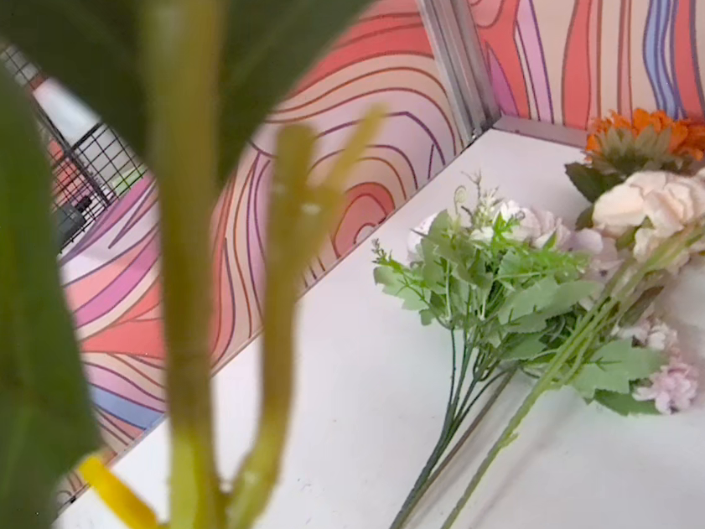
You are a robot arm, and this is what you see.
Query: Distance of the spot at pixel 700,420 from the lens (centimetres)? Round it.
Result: 44
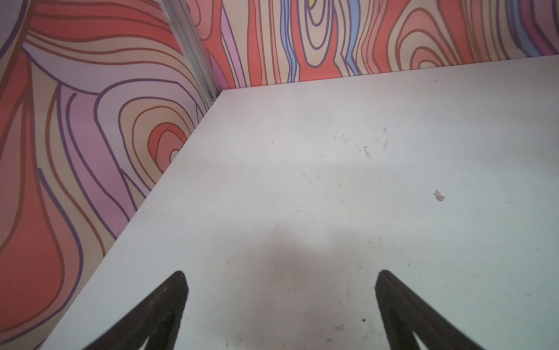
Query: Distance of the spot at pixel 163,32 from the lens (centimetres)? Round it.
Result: 38
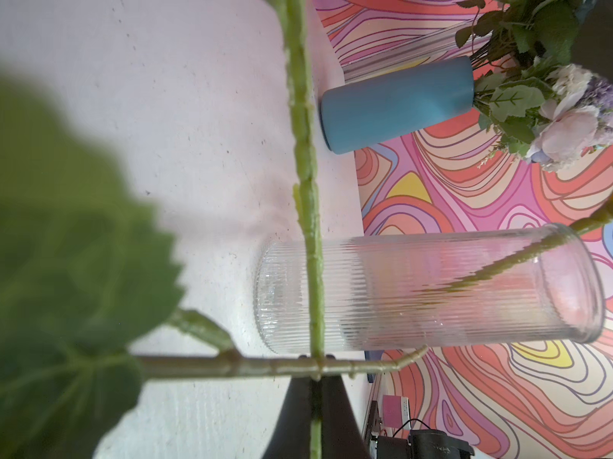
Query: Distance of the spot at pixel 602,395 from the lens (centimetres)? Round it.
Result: 56
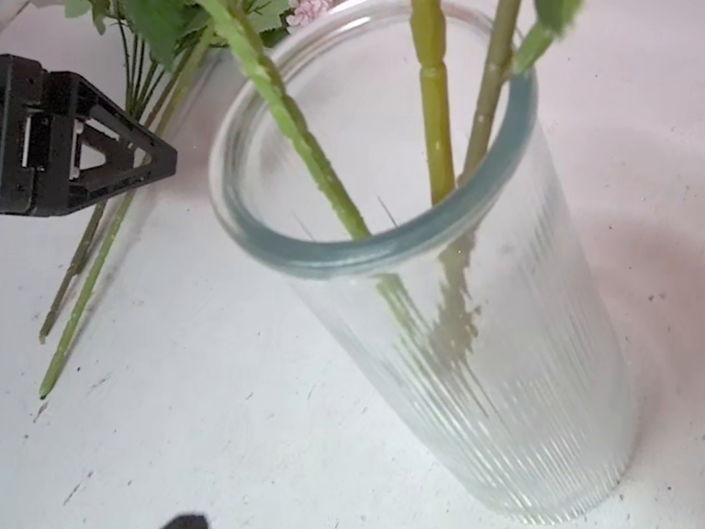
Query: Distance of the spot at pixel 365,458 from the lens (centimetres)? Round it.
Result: 31
